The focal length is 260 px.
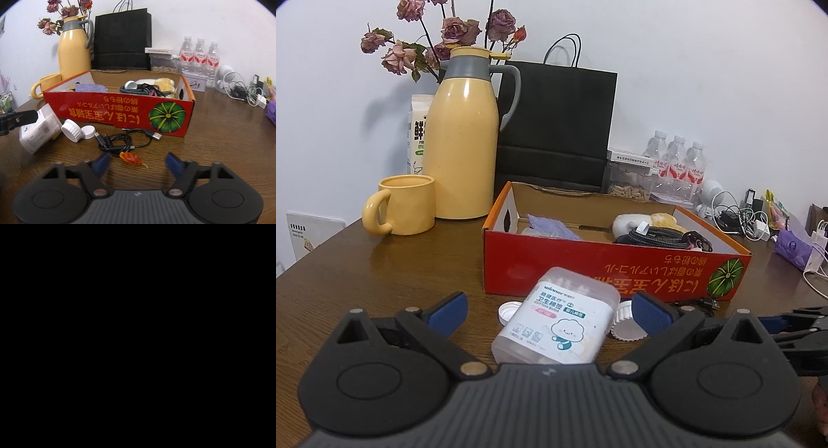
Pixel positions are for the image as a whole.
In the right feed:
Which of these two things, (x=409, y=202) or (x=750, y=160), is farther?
(x=750, y=160)

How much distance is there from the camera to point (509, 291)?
248mm

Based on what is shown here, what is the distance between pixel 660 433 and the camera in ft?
0.117

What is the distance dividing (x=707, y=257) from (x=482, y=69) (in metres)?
0.438

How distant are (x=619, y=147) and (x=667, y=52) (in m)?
0.323

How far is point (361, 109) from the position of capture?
0.563 m

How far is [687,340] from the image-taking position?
2.87 inches

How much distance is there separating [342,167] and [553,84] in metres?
0.704

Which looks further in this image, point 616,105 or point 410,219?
point 616,105

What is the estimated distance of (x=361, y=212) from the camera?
67.9cm

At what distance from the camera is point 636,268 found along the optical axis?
0.243 m

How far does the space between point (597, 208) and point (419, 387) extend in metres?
0.428

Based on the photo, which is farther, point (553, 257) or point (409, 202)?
point (409, 202)

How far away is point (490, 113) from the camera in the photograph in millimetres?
399

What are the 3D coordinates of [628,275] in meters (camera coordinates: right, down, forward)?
(0.078, 0.045, 0.245)

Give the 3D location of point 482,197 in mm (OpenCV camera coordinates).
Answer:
(-118, -58, 442)

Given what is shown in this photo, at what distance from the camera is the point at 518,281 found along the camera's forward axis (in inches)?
9.60
